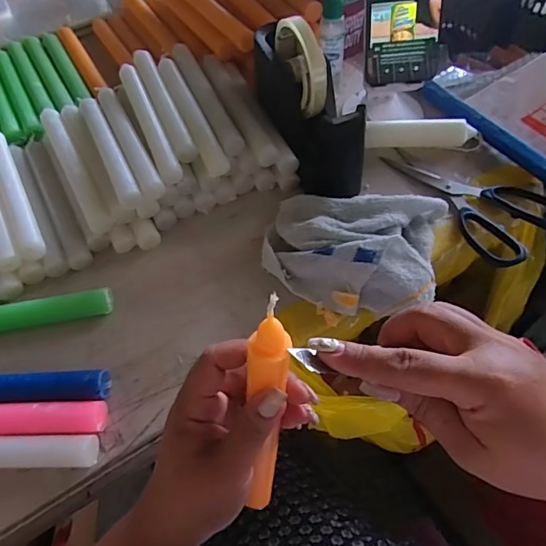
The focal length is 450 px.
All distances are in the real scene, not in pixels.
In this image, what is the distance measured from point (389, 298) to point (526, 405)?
19.7cm

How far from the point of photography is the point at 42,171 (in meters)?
0.498

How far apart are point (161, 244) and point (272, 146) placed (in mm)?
149

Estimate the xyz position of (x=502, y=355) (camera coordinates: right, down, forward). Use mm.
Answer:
(110, 40, 215)

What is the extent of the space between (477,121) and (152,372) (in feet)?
1.415

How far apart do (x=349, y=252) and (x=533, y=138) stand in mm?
332

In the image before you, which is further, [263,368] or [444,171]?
[444,171]

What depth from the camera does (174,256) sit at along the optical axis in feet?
1.469

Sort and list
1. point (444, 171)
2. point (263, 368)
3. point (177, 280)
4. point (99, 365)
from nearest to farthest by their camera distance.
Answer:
point (263, 368), point (99, 365), point (177, 280), point (444, 171)

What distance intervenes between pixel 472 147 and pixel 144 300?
1.277 feet

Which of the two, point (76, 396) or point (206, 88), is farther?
point (206, 88)

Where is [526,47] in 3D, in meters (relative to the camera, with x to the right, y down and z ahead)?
(0.447, -0.398, 0.794)

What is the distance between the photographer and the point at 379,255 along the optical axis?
38.7 cm

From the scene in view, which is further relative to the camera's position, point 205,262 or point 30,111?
point 30,111

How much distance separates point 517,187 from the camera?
47.0 centimetres

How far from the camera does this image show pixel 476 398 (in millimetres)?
205

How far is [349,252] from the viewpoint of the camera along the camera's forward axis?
38.6 cm

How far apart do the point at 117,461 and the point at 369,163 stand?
38.4 cm

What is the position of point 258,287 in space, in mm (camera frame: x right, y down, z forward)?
(-14, 14, 416)

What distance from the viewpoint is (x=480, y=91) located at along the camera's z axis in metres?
0.612

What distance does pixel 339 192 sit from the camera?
44.9 cm

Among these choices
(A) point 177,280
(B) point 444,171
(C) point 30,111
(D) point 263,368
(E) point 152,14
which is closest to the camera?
(D) point 263,368

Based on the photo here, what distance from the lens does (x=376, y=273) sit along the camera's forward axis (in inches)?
15.34
